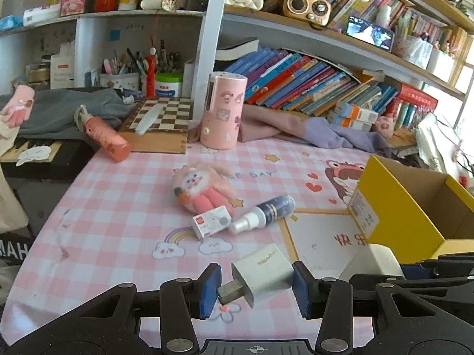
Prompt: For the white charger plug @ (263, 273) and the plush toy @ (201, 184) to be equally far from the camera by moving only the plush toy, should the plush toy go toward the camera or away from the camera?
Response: Toward the camera

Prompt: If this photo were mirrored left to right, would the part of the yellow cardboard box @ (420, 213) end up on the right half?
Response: No

